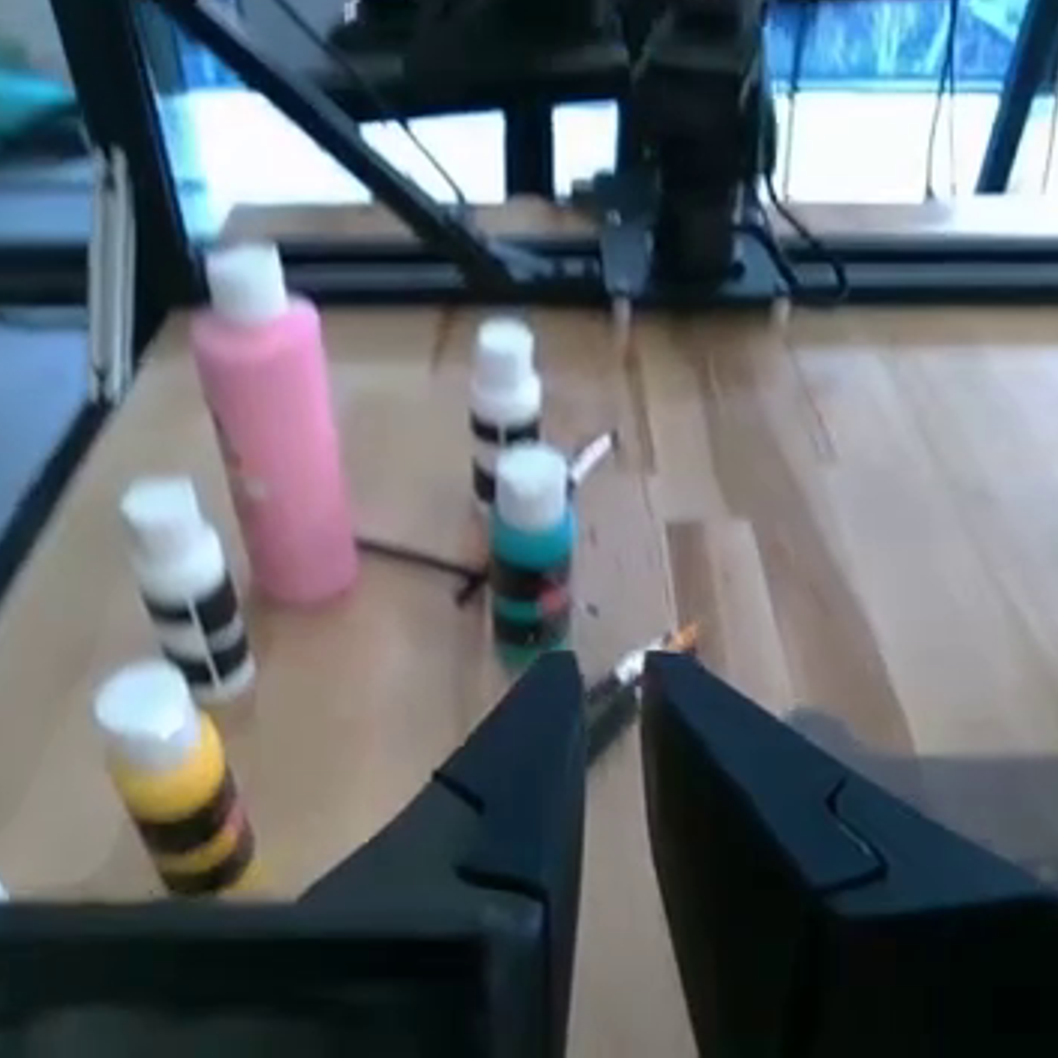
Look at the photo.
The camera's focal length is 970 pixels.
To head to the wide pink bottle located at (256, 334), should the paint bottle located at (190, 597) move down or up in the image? up
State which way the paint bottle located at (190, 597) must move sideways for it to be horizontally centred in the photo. right
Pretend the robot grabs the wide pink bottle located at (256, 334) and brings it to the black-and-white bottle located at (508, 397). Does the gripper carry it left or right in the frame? right
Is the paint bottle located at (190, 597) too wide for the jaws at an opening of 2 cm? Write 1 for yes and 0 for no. 1
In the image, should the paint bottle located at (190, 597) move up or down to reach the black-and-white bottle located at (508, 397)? up
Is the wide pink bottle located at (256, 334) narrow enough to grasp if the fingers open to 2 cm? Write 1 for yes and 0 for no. 0
